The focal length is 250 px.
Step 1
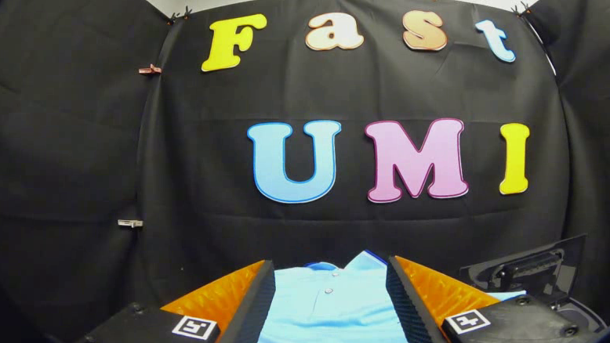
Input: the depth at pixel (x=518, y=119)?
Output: Close to 28.6 inches.
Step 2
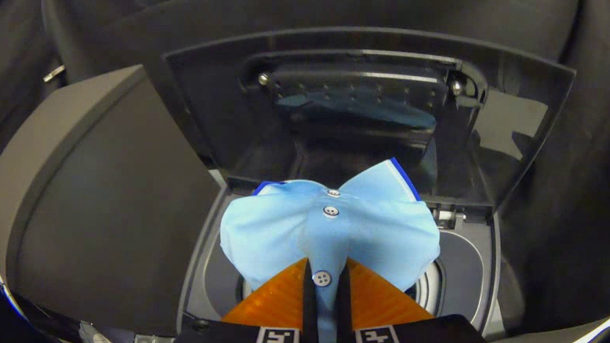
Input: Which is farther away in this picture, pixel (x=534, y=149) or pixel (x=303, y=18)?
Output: Pixel (x=303, y=18), by depth.
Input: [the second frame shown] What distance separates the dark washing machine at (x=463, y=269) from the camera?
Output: The camera is 10.2 inches from the dark washing machine at (x=463, y=269).
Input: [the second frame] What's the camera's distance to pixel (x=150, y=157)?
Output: Somewhere near 11.4 inches.
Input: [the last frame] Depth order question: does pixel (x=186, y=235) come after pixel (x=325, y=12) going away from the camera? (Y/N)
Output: N
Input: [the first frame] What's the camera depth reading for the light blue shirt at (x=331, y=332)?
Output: 8.7 inches, roughly.
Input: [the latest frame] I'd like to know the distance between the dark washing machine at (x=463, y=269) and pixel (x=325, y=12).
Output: roughly 25.6 inches
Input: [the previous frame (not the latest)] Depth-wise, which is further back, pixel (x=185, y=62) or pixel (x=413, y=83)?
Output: That would be pixel (x=185, y=62).
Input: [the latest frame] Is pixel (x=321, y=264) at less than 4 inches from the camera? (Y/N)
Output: N
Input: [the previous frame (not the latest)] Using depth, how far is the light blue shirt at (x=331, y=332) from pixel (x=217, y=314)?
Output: Roughly 7.7 inches.
